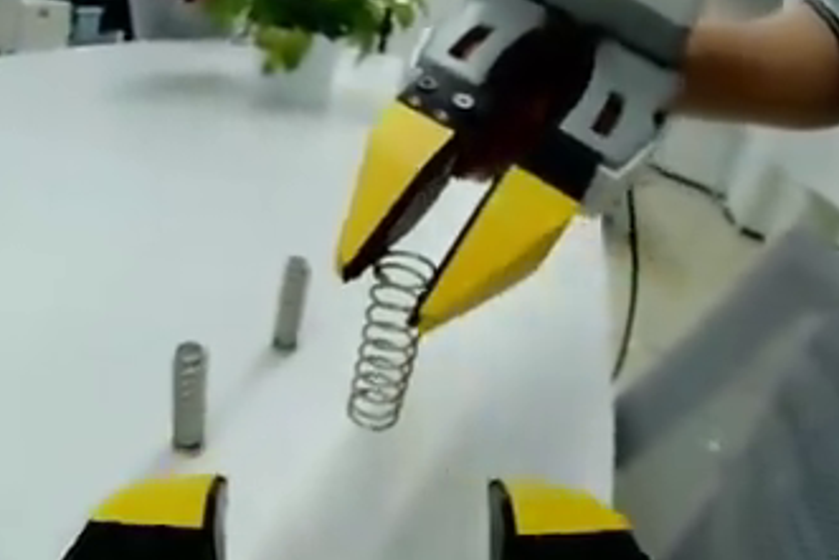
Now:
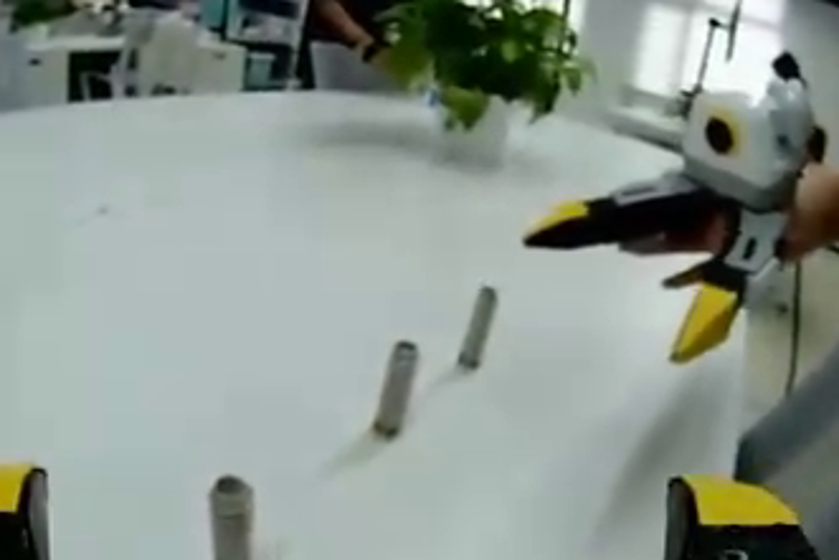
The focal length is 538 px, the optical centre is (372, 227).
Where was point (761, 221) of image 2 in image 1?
moved
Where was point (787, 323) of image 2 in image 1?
[636, 253]
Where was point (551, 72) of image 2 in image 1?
[381, 9]
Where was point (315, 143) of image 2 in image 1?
[126, 97]
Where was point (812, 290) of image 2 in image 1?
[653, 216]
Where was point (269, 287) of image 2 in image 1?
[58, 272]
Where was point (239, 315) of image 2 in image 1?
[22, 311]
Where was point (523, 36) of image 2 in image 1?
out of view
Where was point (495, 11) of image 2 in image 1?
out of view
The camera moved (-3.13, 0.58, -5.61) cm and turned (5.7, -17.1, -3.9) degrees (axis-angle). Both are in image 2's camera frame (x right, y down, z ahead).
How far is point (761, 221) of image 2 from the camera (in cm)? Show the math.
In image 1: it moved, so can't triangulate
Estimated depth: about 26.6 cm
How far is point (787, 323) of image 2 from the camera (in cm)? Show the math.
In image 1: (636, 253)
Lens distortion: too large to triangulate
Estimated depth: about 227.5 cm
